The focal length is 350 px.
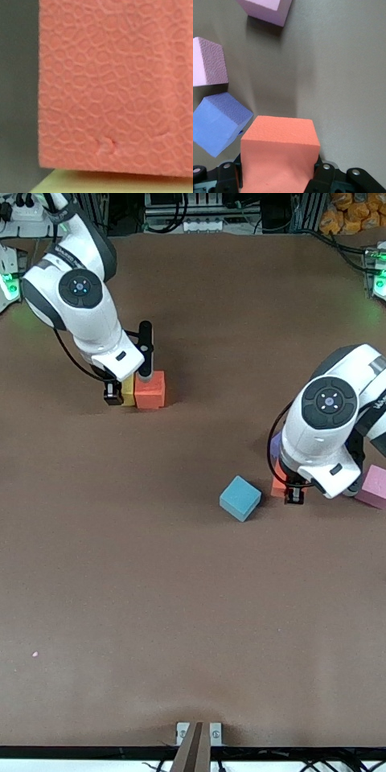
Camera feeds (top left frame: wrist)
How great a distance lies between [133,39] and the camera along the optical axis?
0.107 m

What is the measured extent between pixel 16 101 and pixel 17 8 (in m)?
0.046

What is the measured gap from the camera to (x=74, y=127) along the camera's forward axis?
11.3cm

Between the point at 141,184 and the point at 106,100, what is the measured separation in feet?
0.102

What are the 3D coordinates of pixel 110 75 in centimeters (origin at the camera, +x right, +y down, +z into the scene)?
(0.5, -0.7, 10.9)

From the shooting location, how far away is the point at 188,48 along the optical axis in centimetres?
10.3

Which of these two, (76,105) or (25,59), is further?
(25,59)

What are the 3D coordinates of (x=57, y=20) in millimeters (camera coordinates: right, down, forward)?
(-12, -24, 111)

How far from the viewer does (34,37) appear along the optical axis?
0.177 metres

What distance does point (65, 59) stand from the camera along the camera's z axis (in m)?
0.111

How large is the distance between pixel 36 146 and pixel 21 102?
0.077 feet

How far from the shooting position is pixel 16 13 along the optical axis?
0.585 ft

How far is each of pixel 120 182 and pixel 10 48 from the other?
0.097 meters

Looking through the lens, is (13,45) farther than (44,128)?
Yes

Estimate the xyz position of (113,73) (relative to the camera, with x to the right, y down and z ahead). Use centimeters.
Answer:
(0.6, -0.7, 10.9)

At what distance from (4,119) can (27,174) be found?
30mm

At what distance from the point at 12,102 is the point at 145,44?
9.7cm

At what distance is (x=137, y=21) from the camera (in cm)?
10.6

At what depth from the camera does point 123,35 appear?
10.7 centimetres

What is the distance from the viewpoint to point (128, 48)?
4.22 inches
